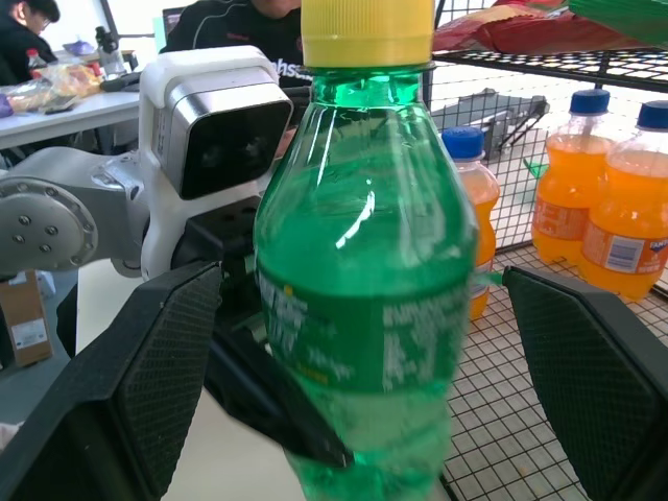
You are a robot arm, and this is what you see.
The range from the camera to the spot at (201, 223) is 157 mm.
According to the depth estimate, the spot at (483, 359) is 303 mm from the camera.
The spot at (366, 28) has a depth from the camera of 75 mm.
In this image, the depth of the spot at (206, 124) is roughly 124 mm.
